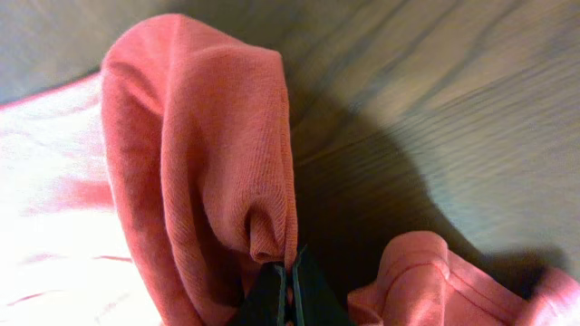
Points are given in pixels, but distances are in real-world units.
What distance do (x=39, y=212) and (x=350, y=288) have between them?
0.240 meters

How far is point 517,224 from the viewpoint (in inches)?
6.34

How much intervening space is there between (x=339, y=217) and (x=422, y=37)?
0.109 metres

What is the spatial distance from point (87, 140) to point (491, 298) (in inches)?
10.63

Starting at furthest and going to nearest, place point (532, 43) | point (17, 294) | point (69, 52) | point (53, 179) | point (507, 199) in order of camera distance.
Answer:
1. point (17, 294)
2. point (53, 179)
3. point (69, 52)
4. point (507, 199)
5. point (532, 43)

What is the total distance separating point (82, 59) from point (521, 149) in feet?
0.871

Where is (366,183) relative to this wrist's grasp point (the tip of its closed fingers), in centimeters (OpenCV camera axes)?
(4.7, -2.2, 7.8)

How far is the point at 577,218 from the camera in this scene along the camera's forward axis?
0.505 feet

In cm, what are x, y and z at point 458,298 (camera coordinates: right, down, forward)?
(9.7, 7.8, 16.6)

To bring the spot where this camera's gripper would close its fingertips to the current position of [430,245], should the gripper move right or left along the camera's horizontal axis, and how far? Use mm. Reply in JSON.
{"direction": "right", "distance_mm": 73}

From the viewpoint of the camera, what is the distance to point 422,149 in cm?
16.1

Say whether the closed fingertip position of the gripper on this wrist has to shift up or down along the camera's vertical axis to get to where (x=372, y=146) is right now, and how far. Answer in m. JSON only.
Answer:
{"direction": "up", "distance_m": 0.044}

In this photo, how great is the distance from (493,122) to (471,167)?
0.026 meters

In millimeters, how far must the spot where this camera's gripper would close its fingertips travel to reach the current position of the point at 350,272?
110

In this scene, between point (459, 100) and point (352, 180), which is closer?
point (459, 100)

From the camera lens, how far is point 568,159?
5.82 inches

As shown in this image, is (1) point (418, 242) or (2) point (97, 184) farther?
(2) point (97, 184)

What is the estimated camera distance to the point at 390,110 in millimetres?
159

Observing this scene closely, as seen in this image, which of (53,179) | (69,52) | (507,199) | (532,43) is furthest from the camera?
(53,179)

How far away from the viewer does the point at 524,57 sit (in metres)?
0.140

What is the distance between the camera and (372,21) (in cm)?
15.0

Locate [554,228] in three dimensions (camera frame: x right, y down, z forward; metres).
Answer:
(0.144, 0.036, 0.158)

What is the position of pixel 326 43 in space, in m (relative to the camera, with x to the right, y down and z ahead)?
(0.021, -0.064, 0.157)

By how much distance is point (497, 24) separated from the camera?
139 mm

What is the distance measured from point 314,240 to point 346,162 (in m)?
0.056

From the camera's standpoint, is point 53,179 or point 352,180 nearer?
point 352,180

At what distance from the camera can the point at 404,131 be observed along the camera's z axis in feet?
0.527
